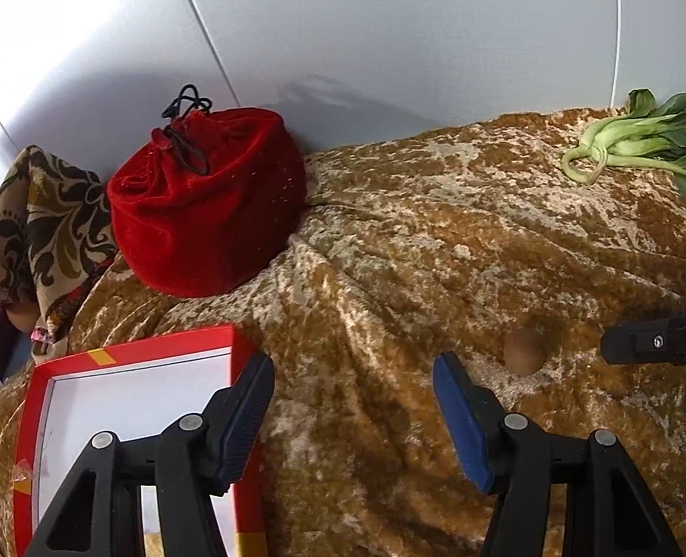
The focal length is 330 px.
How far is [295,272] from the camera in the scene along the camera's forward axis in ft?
0.72

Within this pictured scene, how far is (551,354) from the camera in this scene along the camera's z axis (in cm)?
14.6

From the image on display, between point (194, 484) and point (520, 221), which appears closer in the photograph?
point (194, 484)

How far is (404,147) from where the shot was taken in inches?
10.91

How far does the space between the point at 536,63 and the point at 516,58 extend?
2.2 cm

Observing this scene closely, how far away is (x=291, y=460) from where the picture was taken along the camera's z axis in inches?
5.89

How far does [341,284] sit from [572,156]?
22.6 cm

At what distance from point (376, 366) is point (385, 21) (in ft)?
0.87

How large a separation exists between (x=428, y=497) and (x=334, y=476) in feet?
0.15

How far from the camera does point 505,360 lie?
0.15 m

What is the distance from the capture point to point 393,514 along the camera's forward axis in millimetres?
120

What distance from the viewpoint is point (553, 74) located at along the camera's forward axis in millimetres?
220

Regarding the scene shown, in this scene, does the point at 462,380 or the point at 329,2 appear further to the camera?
the point at 329,2

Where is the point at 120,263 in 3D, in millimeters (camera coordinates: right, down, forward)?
(-217, -14, 263)

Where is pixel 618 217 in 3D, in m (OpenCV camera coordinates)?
(0.201, -0.044, 0.171)

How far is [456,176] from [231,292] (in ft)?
0.64

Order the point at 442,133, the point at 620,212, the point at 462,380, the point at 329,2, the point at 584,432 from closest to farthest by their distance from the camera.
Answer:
the point at 462,380
the point at 584,432
the point at 620,212
the point at 329,2
the point at 442,133

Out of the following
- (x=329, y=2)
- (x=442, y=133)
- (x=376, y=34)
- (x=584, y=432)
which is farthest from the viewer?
(x=442, y=133)

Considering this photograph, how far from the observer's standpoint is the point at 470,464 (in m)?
0.07

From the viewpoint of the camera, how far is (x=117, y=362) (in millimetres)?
204

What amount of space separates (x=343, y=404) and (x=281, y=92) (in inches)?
10.57

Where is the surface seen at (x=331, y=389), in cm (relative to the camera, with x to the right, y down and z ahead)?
(-0.6, 6.0, 16.8)
